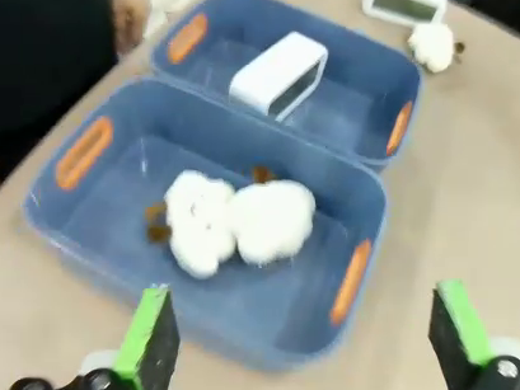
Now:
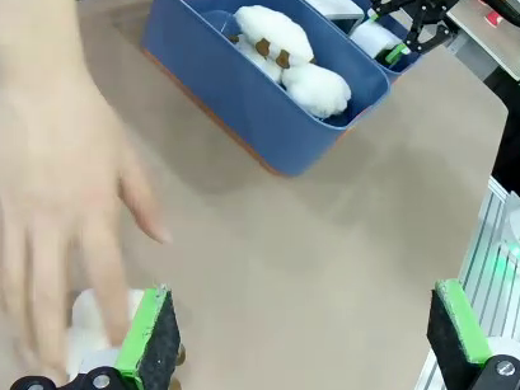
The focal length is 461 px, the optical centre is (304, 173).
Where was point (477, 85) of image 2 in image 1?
[494, 33]
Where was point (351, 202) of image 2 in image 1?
[378, 358]
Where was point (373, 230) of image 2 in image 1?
[412, 382]
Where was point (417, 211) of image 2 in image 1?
hidden
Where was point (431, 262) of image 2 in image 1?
hidden
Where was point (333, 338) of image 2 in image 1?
out of view
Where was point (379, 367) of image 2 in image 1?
out of view
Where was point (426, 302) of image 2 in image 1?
out of view
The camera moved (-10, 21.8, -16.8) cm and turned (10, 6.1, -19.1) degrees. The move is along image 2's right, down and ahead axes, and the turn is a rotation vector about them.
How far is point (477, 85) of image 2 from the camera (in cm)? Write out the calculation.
In image 1: (494, 33)
Lens distortion: too large to triangulate
Depth by eye: about 106.7 cm
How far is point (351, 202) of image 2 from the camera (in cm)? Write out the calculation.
In image 1: (378, 358)
Lens distortion: too large to triangulate
Depth by eye: about 54.6 cm
